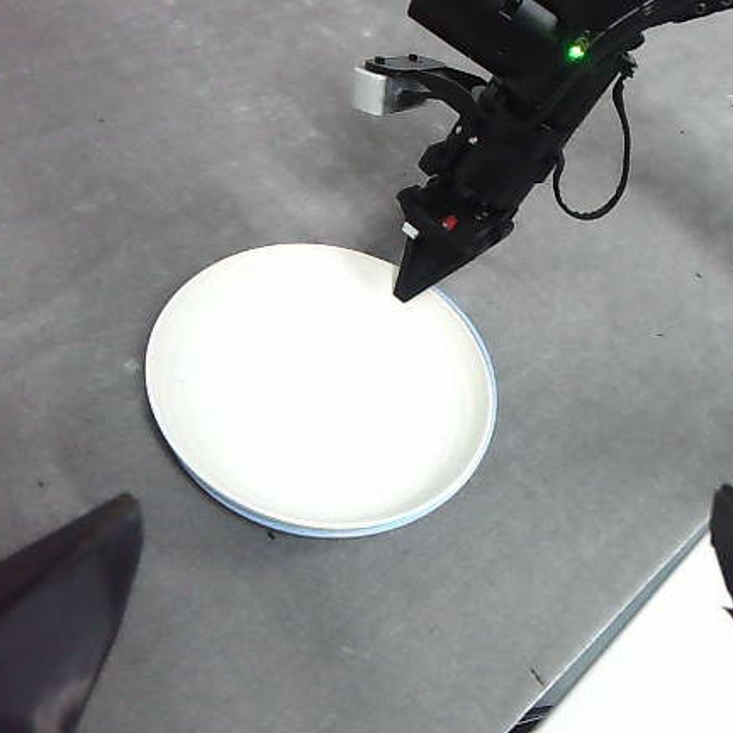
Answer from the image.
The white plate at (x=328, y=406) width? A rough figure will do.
21 cm
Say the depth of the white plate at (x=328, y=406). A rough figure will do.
47 cm
